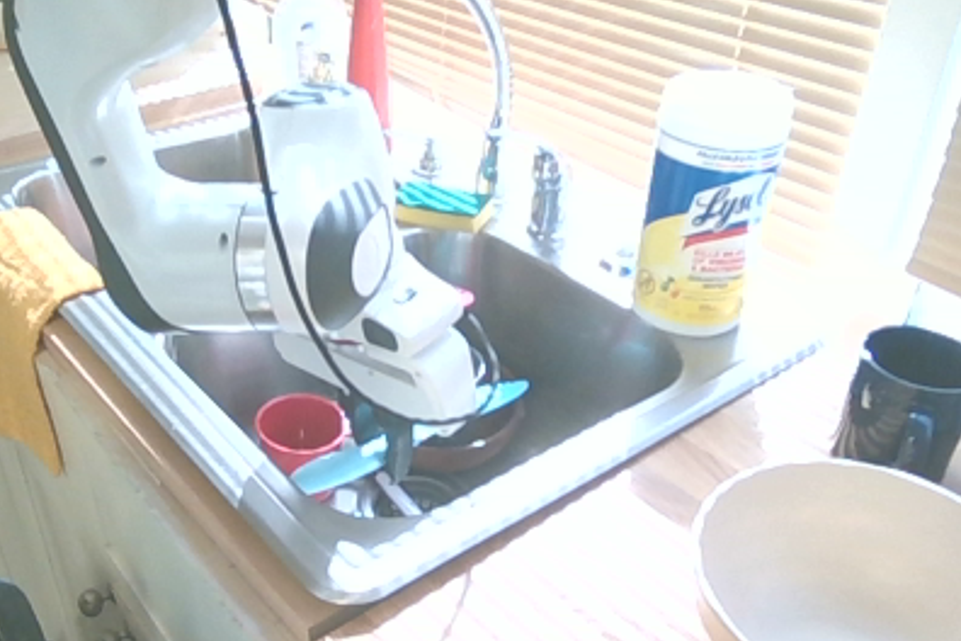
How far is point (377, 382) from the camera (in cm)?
74.8
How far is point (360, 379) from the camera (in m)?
0.763
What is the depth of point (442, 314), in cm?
68.5
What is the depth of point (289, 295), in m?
0.573
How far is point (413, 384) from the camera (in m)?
0.715
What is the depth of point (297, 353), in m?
0.809
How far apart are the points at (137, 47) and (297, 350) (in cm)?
38.9
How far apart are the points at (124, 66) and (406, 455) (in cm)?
44.4
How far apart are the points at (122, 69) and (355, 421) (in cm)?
41.3
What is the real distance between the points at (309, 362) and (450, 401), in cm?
15.5
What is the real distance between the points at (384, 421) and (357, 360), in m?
0.065
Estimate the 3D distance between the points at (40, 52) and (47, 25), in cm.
2.6
